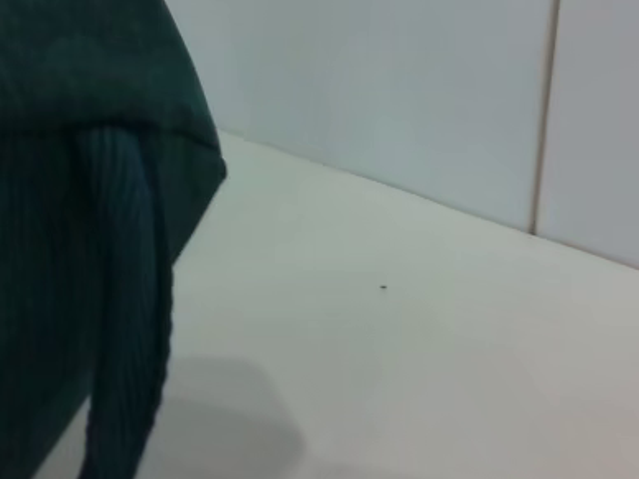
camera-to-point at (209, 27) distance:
507 mm.
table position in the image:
(458, 451)
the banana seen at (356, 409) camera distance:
Not in this picture.
